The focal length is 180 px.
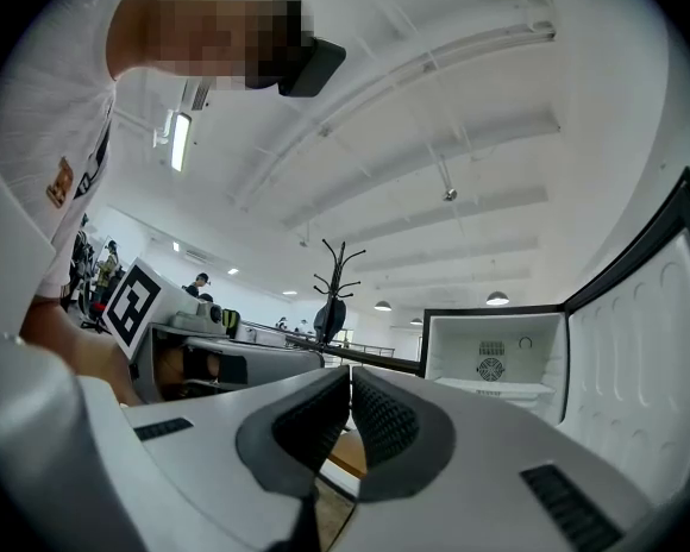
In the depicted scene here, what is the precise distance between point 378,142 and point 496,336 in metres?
3.421

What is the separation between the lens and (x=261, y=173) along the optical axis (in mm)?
3495

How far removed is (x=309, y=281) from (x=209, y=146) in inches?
186.36

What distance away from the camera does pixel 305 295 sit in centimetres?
613.9

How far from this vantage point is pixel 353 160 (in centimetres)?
315.8

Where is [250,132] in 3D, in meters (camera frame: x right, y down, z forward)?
(-1.816, -2.720, 2.660)

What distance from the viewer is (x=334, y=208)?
14.471 feet

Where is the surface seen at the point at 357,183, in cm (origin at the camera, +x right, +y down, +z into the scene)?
(26.6, -201.4, 365.9)

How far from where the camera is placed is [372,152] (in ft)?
9.743

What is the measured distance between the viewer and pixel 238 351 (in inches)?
4.03

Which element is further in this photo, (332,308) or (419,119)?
(419,119)

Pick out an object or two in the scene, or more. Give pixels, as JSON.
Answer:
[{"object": "coat stand", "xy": [330, 300]}]

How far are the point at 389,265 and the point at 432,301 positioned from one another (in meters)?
2.652

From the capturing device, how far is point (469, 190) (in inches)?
121.86

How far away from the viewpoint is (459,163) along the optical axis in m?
2.683

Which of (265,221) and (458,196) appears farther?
(265,221)

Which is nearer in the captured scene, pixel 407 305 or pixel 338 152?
pixel 338 152

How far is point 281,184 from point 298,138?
4.494ft
